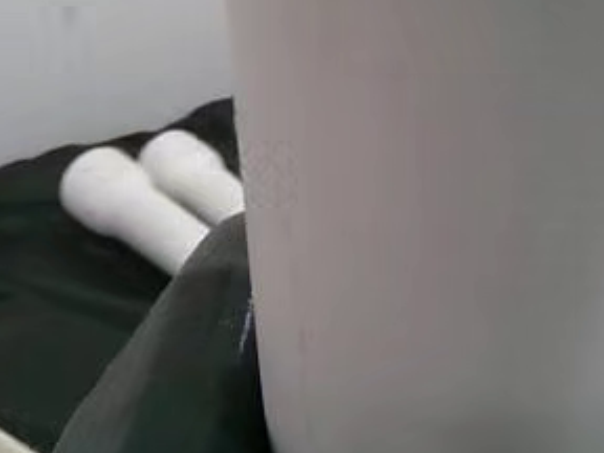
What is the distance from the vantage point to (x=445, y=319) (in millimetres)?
51

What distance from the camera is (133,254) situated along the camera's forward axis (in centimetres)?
51.7

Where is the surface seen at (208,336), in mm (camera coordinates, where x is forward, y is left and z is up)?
(67, 7, -8)

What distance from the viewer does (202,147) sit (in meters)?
0.604

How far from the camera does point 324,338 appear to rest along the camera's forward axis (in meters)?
0.055

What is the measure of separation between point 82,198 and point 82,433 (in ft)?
1.602

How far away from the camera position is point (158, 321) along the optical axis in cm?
7.0

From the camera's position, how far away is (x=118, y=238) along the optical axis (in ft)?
1.714

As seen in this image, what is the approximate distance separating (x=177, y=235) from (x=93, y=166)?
9.8 centimetres

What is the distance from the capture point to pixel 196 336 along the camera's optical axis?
0.067m

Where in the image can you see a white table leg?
[575,93]

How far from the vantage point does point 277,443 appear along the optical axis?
6.3 centimetres

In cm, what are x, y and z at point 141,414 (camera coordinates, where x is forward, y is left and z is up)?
(6.1, 1.1, -1.3)

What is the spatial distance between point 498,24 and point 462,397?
23 mm
